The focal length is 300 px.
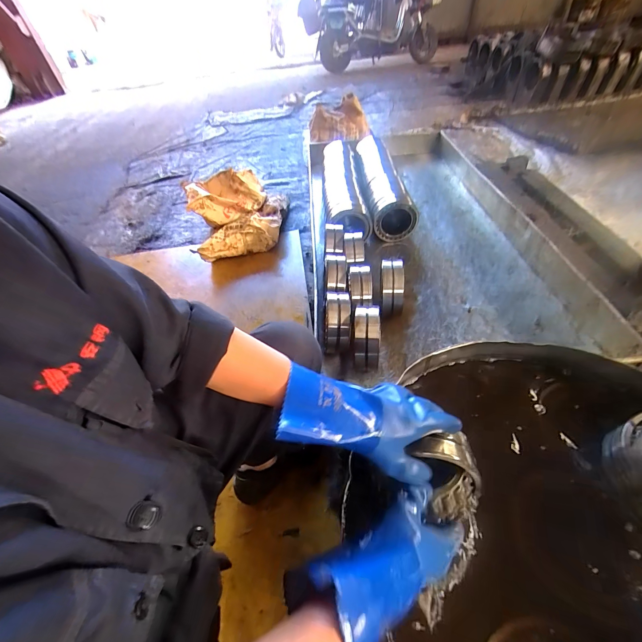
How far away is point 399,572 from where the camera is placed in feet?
1.046

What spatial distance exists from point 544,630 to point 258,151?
2.533 meters

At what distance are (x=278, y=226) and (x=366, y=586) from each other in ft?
4.285

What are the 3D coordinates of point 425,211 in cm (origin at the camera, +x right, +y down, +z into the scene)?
(46.2, -48.5, 134.6)

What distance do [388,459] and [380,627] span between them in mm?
146

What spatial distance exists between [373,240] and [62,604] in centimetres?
115.8

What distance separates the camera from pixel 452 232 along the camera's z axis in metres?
1.177

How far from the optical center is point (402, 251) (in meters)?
1.145

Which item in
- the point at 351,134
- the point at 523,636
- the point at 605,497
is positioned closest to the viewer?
the point at 523,636

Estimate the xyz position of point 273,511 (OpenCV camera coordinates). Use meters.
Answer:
(-0.111, 0.443, 0.707)

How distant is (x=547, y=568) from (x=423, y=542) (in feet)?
0.680

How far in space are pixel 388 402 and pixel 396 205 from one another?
0.873 metres

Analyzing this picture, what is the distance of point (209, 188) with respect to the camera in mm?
1414

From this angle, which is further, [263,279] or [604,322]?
[263,279]

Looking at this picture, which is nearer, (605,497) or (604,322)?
(605,497)

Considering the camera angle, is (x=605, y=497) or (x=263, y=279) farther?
(x=263, y=279)

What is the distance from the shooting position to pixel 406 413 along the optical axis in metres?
0.377

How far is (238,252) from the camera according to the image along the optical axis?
1.345 m

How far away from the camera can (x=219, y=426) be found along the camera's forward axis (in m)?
0.409

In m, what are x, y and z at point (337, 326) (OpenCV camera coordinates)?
(0.043, 0.015, 0.783)

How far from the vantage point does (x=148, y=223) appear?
1.627 metres

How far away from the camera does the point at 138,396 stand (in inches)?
10.60

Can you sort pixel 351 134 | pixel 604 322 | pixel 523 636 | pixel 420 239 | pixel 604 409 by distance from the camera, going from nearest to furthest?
pixel 523 636
pixel 604 409
pixel 604 322
pixel 420 239
pixel 351 134
